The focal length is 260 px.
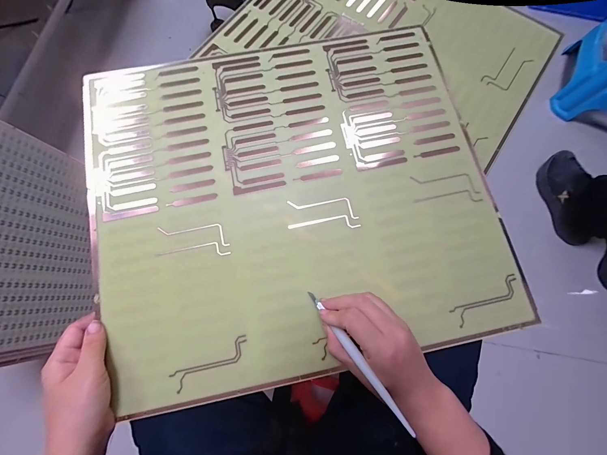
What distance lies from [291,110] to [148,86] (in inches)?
8.06

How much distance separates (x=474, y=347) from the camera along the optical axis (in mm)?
313

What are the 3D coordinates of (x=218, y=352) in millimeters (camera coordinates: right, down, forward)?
(-94, 138, 289)

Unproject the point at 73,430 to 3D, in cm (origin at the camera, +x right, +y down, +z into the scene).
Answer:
(-21.1, 18.7, 24.0)

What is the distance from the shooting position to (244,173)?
332mm

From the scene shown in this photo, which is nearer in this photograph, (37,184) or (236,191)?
(236,191)

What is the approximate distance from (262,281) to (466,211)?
260 millimetres

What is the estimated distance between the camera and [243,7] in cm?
39.8

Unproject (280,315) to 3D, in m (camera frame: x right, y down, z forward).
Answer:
(-0.027, 0.100, 0.297)

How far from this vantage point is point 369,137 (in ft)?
1.122

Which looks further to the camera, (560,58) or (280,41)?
(560,58)

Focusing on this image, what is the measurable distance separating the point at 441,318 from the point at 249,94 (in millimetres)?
368

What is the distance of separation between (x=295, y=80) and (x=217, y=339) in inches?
13.64

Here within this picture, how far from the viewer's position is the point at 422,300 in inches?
11.69

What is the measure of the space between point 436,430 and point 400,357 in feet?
0.254

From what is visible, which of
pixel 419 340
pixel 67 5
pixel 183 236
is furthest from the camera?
pixel 67 5

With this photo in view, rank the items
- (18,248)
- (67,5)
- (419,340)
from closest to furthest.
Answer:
(419,340)
(18,248)
(67,5)

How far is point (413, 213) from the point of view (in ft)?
1.053

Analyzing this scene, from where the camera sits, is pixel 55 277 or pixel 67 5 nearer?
pixel 55 277

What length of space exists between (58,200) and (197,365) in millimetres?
531

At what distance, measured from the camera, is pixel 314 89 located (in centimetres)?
35.8

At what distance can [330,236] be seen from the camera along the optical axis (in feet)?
1.036

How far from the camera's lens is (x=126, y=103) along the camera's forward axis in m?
0.355
